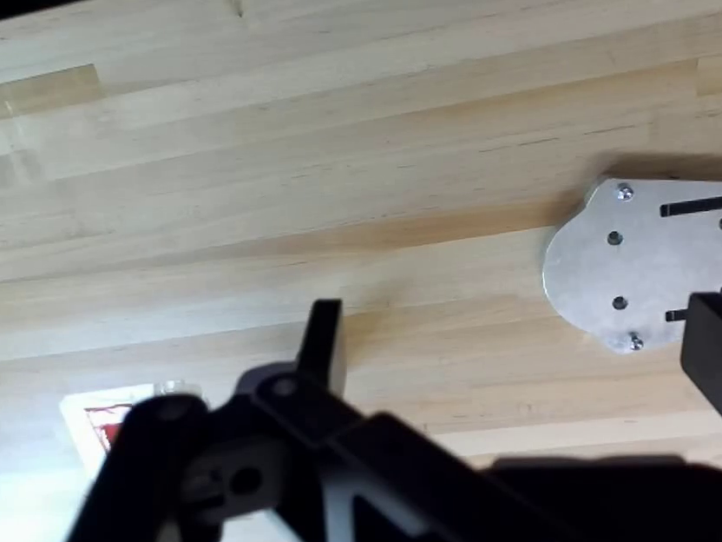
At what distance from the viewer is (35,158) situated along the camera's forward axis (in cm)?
66.1

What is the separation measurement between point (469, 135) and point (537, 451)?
360 mm

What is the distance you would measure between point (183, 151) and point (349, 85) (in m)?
0.178

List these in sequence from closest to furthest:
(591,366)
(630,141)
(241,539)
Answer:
(630,141) < (591,366) < (241,539)

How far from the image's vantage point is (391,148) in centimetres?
59.4

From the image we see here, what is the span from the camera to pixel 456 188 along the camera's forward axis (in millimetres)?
598

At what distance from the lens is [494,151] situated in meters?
0.578

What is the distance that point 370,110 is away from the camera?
0.583 m

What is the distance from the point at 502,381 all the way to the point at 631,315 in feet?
0.487

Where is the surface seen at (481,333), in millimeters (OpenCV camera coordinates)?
(124, 65, 653)

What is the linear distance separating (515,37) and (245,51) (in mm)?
242

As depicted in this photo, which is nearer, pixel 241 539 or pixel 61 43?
pixel 61 43

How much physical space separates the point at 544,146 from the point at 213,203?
32.8 centimetres

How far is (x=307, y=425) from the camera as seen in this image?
107mm

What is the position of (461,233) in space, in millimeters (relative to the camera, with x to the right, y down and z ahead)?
(98, -37, 614)

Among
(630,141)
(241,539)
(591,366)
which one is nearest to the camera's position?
(630,141)

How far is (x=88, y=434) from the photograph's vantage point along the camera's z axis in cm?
79.5

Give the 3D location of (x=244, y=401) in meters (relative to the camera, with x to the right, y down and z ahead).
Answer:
(-0.022, 0.025, 0.123)

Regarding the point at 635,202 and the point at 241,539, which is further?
the point at 241,539

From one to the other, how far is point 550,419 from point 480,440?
0.267ft

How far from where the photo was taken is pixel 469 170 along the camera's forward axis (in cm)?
58.9

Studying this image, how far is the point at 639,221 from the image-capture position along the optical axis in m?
0.575

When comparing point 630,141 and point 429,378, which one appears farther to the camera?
point 429,378
